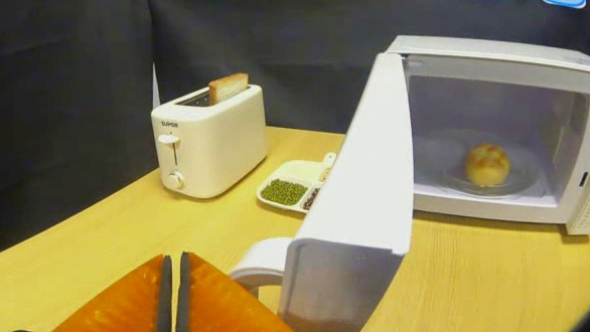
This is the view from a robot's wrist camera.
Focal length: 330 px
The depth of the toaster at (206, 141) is 17.4 inches.
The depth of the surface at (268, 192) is 19.7 inches.
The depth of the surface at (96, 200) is 30.7 inches.
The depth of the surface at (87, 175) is 29.1 inches.
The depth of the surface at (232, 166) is 20.2 inches.
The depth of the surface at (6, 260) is 12.1 inches.
